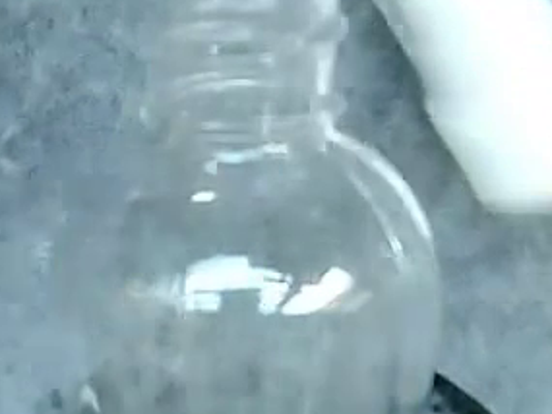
### If you stretched a string from the spot at x=64, y=45 straight to the spot at x=537, y=258, how long would it be? (in inches)
3.3 in

### If I'm looking through this camera, how far away is the spot at x=246, y=146? (in inches)
4.8 in

### Judging by depth only, is the spot at x=169, y=153 nearer to the viewer than the spot at x=537, y=258?
yep

### depth from camera for the spot at x=64, y=45
(in inches)
5.2 in

### Guess how far the spot at x=57, y=66 is from the lens. (in inches)
5.2 in

### How far back from the lens is the spot at x=130, y=22? (in inches)
5.1 in

### please estimate depth for the spot at x=547, y=35
(in inches)
4.5 in

### Measure the spot at x=169, y=153 to the spot at x=130, y=22, straight line. (in inches)
0.9 in

